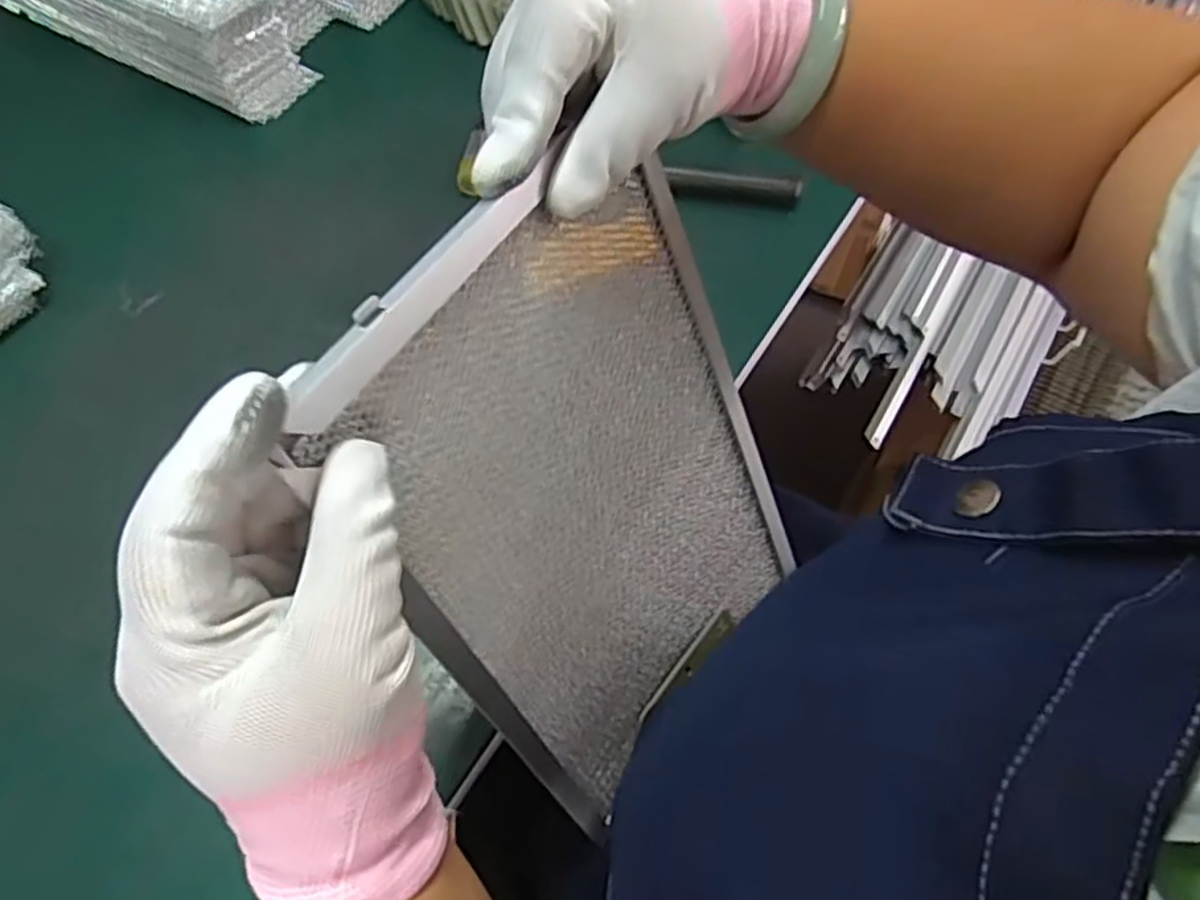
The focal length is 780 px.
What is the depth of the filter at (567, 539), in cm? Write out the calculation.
Opposite edges: (430, 248), (739, 620)
Actual size ~ 21.7 cm
Size in the image = sqrt((739 - 430)**2 + (620 - 248)**2) = 484 px
Distance = focal length * actual size / size in the image = 780 * 21.7 / 484 = 35.0 cm
